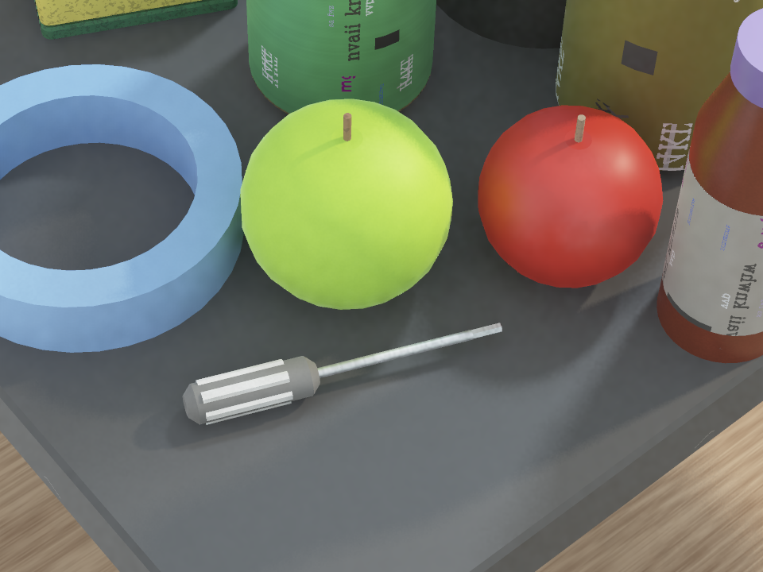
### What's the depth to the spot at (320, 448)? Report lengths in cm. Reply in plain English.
Seen from the camera, the spot at (320, 448) lies at a depth of 62 cm.

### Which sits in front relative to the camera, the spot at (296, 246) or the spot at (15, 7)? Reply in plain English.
Of the spot at (296, 246) and the spot at (15, 7), the camera is closer to the spot at (296, 246).

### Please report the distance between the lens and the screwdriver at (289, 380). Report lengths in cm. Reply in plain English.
The screwdriver at (289, 380) has a depth from the camera of 62 cm.

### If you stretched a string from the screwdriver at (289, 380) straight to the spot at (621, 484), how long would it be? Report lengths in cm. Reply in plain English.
The distance separating the screwdriver at (289, 380) and the spot at (621, 484) is roughly 11 cm.

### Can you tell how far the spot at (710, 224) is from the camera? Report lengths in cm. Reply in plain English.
The spot at (710, 224) sits 60 cm from the camera.

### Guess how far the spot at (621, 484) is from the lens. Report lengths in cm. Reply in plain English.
The depth of the spot at (621, 484) is 63 cm.

